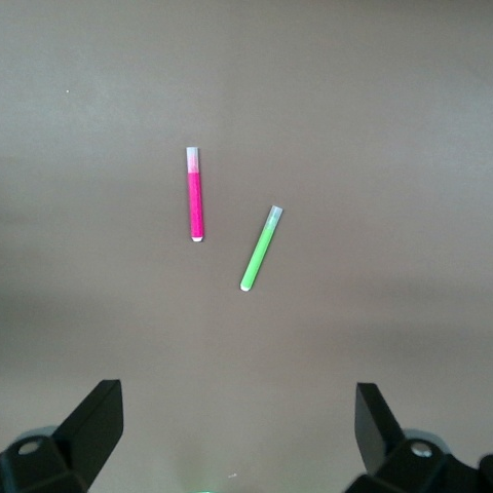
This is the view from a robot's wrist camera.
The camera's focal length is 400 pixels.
In Hebrew reading order, which of the magenta-pink pen @ (192, 151) or the green pen @ (274, 215) would be read first?

The green pen

Scanning the picture left to right like English text, which would you reach first, the green pen @ (274, 215) or the magenta-pink pen @ (192, 151)?

The magenta-pink pen

